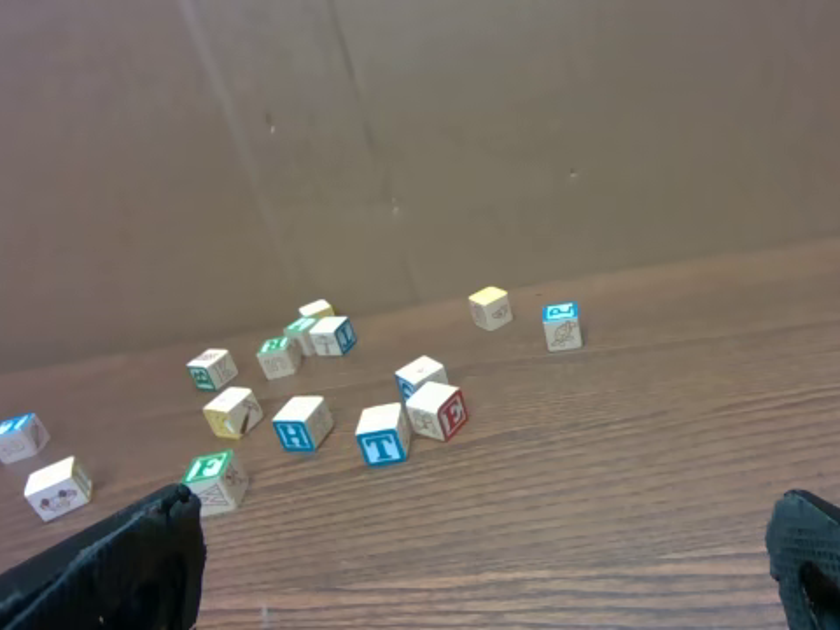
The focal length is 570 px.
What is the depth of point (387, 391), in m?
0.497
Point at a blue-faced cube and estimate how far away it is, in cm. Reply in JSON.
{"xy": [20, 436], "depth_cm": 51.5}
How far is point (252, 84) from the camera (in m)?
0.563
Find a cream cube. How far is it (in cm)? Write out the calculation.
Position in the image: (58, 487)
Endpoints: (47, 467), (68, 510)
Size in pixels = √((68 - 47)² + (510 - 467)²) = 48 px
Actual size ≈ 3.6 cm
Depth = focal length · actual size / size in pixels = 570 · 3.6 / 48 = 42.8 cm
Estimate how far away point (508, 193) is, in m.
0.596
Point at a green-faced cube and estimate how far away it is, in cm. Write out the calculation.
Position in the image: (214, 478)
Endpoints: (202, 456), (232, 509)
Size in pixels = √((232 - 202)² + (509 - 456)²) = 61 px
Actual size ≈ 4.4 cm
Depth = focal length · actual size / size in pixels = 570 · 4.4 / 61 = 41.1 cm
